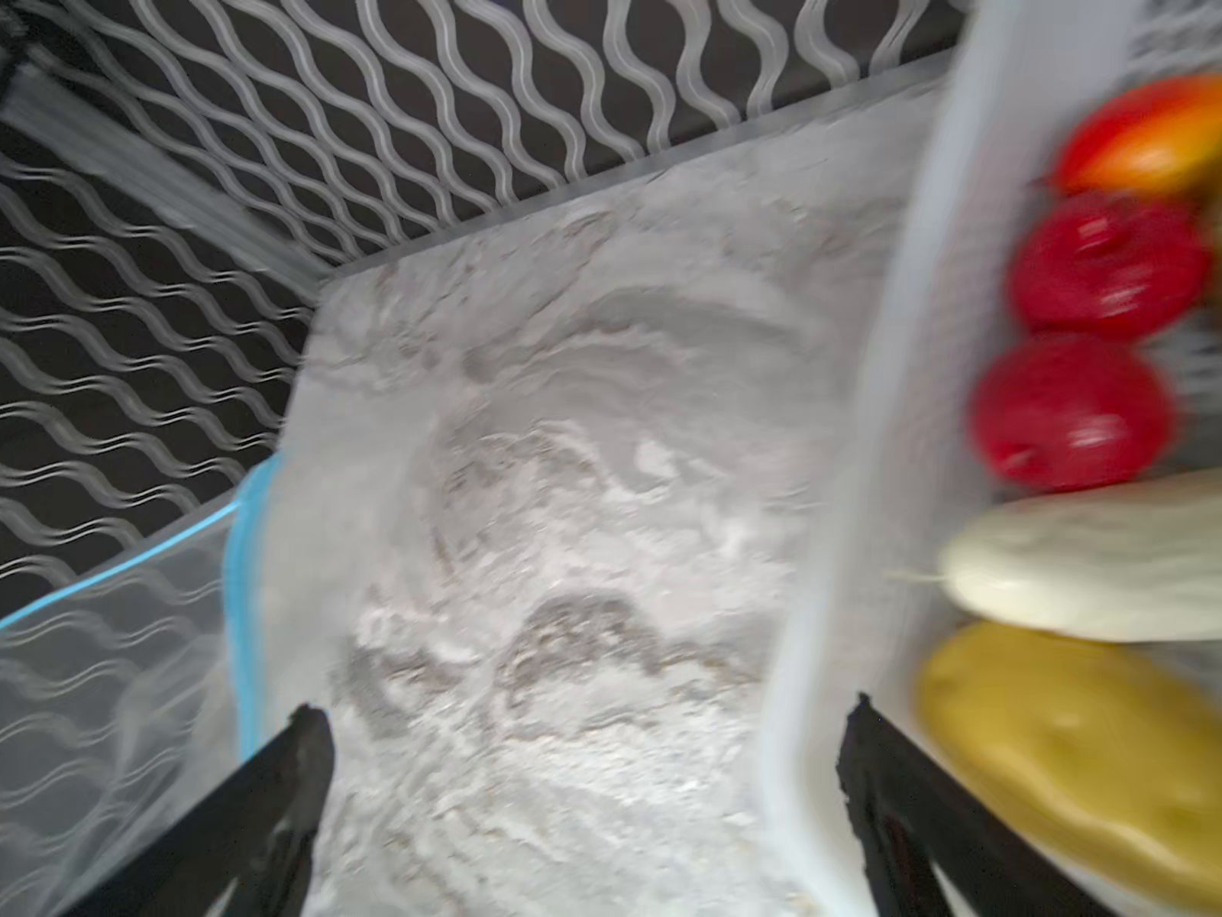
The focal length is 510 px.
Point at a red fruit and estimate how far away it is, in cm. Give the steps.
Position in the image: (1069, 406)
Edges: (1073, 334), (1073, 489)
Size in pixels = 489 - 334 = 155 px
Real size ~ 5.4 cm
Distance = focal length * real size / size in pixels = 510 * 5.4 / 155 = 17.8 cm
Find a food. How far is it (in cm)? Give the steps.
Position in the image: (1080, 740)
Edges: (1073, 857), (1170, 674)
Size in pixels = sqrt((1170 - 1073)**2 + (857 - 674)**2) = 207 px
Real size ~ 6.1 cm
Distance = focal length * real size / size in pixels = 510 * 6.1 / 207 = 15.0 cm
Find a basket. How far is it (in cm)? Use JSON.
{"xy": [1049, 55], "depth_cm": 22.0}
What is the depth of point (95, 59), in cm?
44.1
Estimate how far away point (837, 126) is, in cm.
33.1
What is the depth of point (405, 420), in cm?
47.3
